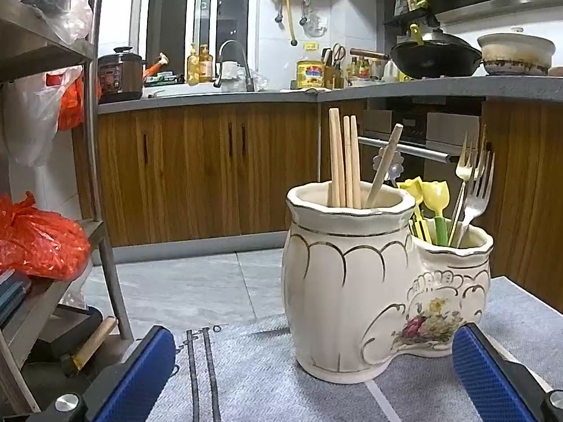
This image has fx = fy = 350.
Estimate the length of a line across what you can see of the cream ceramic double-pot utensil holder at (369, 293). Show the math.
Real size ≈ 13.9 cm
Edges: (380, 372), (391, 187)
Apparent size = √((391 - 380)² + (372 - 187)²) = 185 px
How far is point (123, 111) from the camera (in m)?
1.335
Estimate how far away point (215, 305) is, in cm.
128.3
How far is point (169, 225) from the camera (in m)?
1.586
